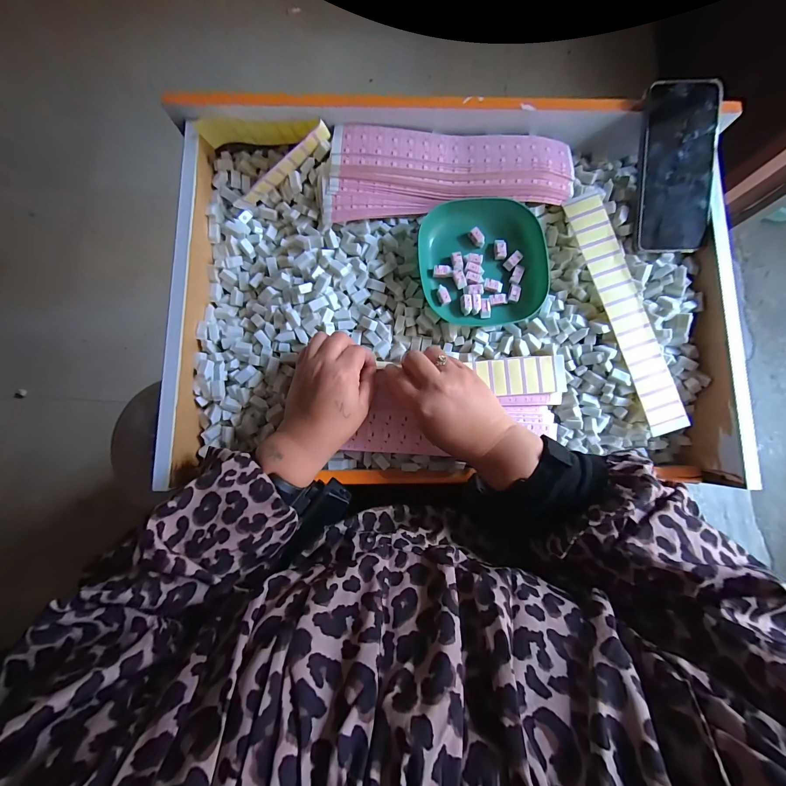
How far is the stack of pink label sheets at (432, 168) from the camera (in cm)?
37.7
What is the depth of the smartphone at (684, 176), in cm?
35.6
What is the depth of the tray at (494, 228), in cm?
36.8
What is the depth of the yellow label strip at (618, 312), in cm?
35.8
